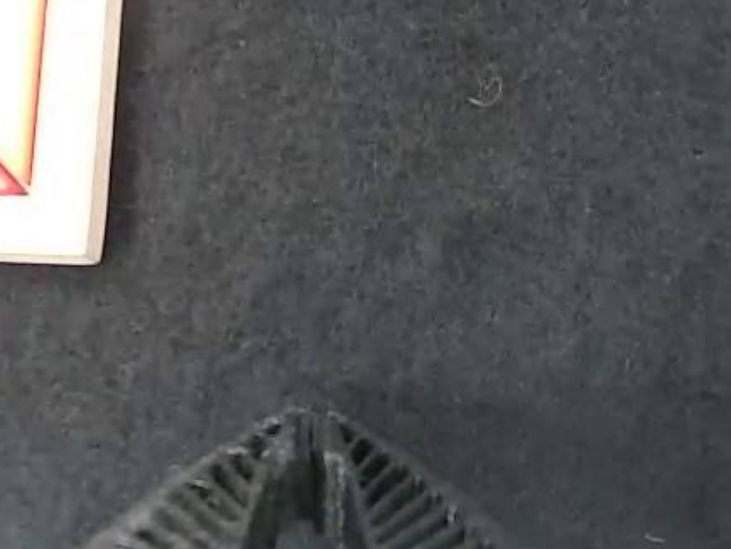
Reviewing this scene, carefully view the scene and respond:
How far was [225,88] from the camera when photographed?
0.14 metres

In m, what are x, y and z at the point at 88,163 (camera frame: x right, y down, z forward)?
(-0.049, -0.020, 0.136)

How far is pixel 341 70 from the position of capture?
0.14m

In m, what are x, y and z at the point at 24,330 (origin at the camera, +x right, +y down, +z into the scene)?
(-0.061, 0.010, 0.137)

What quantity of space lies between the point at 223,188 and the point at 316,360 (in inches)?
1.40

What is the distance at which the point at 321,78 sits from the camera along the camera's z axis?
0.468 feet

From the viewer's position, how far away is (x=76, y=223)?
0.14m

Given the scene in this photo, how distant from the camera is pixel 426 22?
0.14 m

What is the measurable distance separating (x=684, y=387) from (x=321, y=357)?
6.5cm

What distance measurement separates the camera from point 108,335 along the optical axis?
13.7 cm

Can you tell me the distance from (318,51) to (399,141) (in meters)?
0.02

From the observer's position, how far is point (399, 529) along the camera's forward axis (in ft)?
0.32

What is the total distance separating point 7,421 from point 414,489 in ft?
0.25

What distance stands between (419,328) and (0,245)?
0.246 feet

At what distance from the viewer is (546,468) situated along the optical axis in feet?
0.45

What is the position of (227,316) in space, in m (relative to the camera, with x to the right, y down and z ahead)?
(-0.025, 0.008, 0.138)

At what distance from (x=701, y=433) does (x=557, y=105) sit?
64mm

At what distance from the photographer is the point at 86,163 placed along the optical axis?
0.447ft
